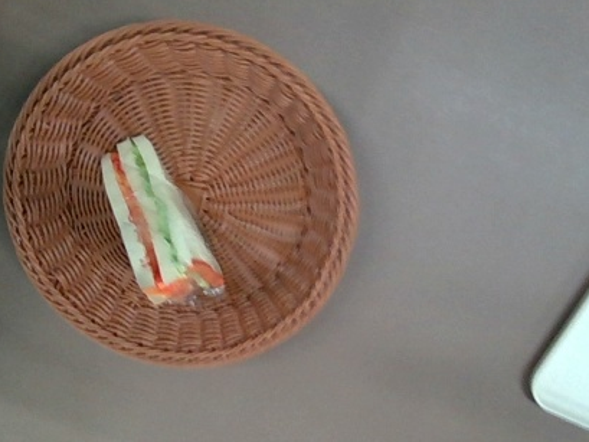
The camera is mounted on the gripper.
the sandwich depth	16.6 inches
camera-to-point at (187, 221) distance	17.2 inches
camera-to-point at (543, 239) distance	21.2 inches
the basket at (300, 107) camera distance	17.9 inches
